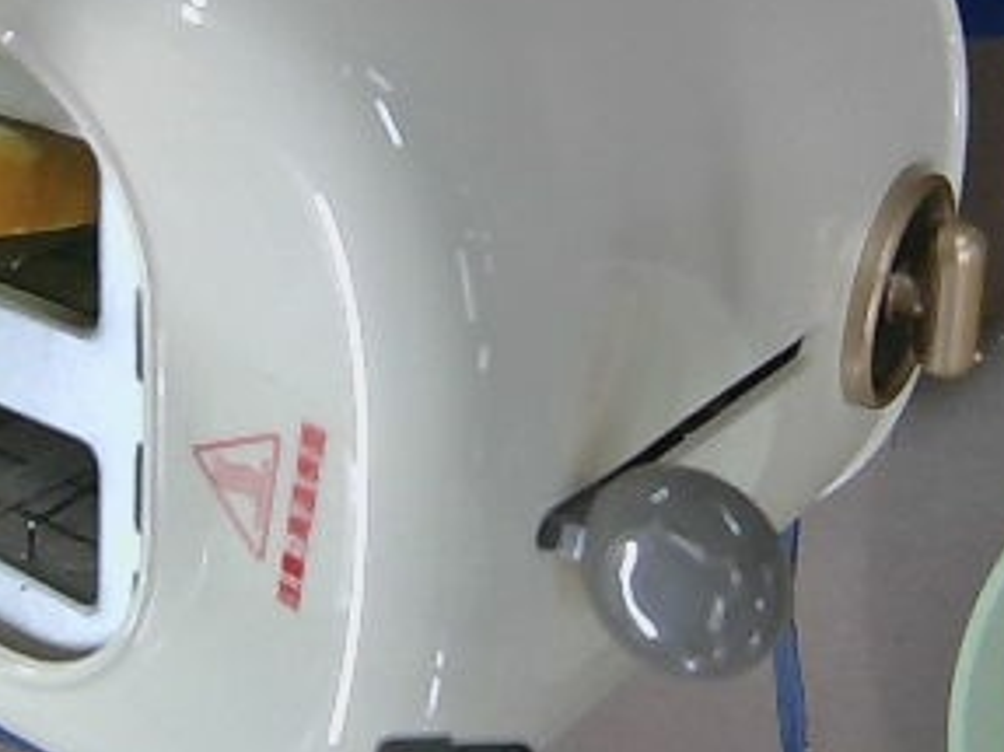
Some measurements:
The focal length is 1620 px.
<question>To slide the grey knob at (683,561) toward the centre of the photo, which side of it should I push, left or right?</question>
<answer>right</answer>
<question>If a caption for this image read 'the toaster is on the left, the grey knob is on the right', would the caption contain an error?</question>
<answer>no</answer>
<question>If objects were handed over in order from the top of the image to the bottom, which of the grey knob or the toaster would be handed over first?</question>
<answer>the toaster</answer>
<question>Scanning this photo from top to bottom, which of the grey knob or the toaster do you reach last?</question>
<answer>the grey knob</answer>
